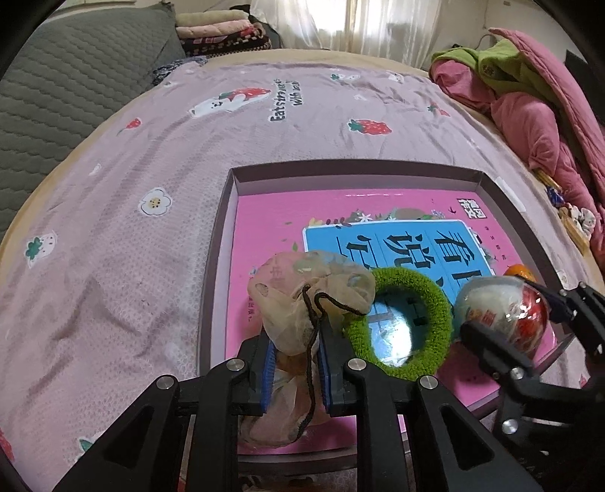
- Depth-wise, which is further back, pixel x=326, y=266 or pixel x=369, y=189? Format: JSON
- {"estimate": "pixel x=369, y=189"}
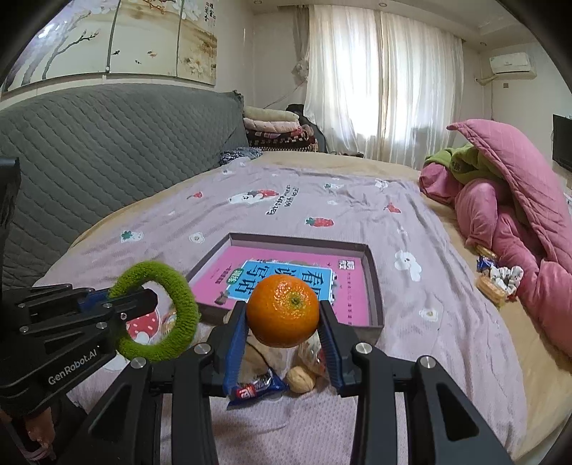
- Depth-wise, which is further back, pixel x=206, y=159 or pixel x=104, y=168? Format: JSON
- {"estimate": "pixel x=206, y=159"}
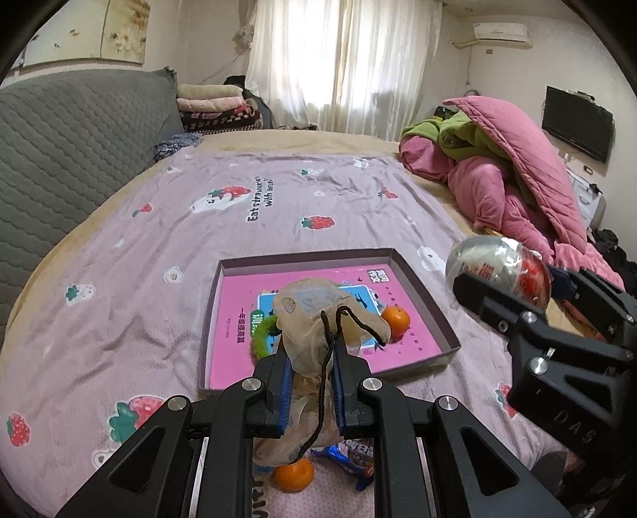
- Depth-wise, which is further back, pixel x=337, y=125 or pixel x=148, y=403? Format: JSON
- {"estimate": "pixel x=337, y=125"}
